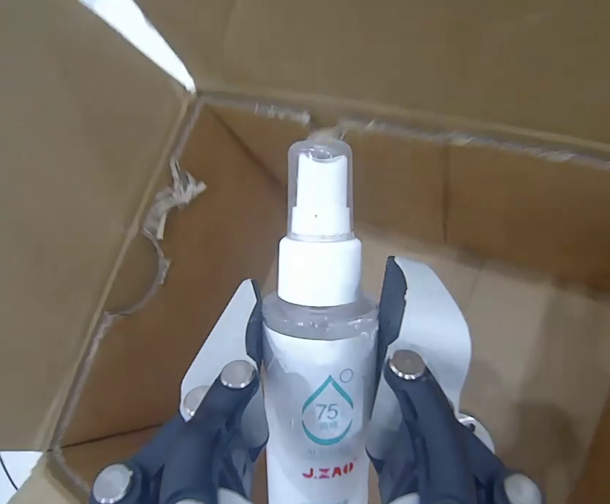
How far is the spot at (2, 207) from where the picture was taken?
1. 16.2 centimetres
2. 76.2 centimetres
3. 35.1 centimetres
1
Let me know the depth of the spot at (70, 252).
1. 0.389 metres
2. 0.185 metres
2
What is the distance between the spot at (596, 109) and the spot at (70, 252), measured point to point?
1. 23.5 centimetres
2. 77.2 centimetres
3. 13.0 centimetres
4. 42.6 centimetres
1
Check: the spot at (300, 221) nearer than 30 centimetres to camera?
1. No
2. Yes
2
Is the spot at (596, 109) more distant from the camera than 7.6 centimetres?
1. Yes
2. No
1
